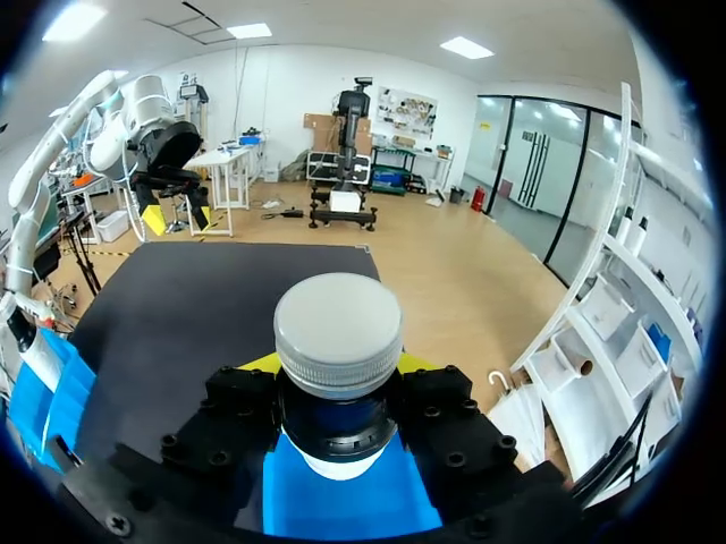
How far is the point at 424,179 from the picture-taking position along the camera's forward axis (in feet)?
13.196

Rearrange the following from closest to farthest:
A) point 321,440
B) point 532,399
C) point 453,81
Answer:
point 321,440
point 532,399
point 453,81

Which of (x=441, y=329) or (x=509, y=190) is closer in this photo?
(x=441, y=329)

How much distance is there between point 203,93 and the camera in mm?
2523

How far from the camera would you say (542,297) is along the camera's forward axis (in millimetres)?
1830

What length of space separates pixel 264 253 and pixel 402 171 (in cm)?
360.5

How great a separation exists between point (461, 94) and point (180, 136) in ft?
16.008

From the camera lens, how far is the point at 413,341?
4.471ft

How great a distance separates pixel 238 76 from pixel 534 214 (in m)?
5.065

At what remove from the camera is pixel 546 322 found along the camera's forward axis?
153.7 cm

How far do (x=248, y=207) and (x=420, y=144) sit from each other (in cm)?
313.1

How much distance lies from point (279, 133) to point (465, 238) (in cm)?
325.6

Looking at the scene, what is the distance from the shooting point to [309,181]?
364.9cm

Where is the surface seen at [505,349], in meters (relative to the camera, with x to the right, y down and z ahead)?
(1.053, 0.572, 1.312)

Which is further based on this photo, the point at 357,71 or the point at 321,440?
the point at 357,71

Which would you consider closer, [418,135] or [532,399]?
[532,399]

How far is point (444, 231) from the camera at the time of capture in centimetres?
271.3

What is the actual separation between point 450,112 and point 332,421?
15.938ft

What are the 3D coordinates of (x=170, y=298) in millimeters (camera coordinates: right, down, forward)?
(-366, 67, 387)

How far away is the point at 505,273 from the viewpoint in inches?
83.04

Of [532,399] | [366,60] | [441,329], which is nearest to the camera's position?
[532,399]

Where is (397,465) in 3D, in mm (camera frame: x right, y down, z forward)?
(57, 243, 212)

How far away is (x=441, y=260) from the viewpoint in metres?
2.167
